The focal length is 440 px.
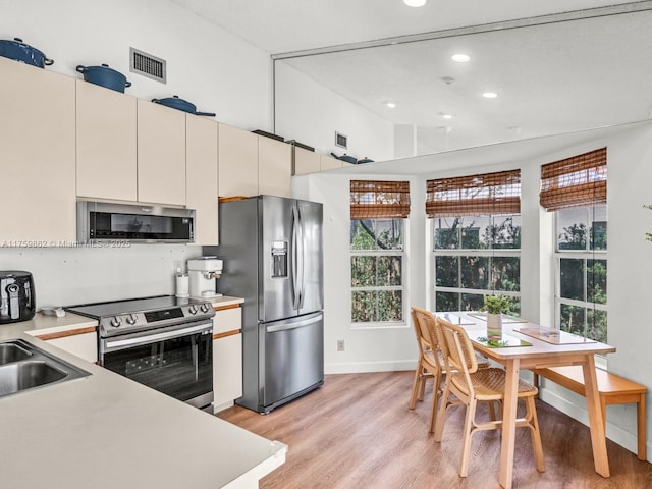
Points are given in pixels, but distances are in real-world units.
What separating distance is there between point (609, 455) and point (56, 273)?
378cm

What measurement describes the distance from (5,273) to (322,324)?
2.46m

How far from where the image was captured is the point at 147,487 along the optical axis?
83 centimetres

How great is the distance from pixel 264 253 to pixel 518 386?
201 cm

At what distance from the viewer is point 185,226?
3342 millimetres

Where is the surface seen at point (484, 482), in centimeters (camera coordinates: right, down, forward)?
(89, 134, 246)

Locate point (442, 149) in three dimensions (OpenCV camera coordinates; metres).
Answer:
(0.97, -0.79, 3.61)

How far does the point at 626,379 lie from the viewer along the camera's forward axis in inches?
115

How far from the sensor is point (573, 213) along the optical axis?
366 cm

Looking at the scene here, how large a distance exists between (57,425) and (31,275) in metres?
1.84

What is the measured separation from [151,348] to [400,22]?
316 centimetres

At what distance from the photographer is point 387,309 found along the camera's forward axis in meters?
4.77

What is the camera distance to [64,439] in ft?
3.38

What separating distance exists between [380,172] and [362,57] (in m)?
1.12

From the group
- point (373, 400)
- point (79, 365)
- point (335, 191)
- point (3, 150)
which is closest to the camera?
point (79, 365)

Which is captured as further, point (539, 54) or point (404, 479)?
point (539, 54)

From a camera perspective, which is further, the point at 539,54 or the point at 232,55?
the point at 232,55

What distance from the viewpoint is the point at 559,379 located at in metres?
3.05

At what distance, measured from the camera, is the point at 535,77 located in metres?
3.19

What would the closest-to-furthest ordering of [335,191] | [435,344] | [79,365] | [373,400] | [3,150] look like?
1. [79,365]
2. [3,150]
3. [435,344]
4. [373,400]
5. [335,191]

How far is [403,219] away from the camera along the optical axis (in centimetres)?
476

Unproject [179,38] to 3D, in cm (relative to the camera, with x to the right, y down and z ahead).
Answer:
(-124, -174, 368)

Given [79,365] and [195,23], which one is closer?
[79,365]
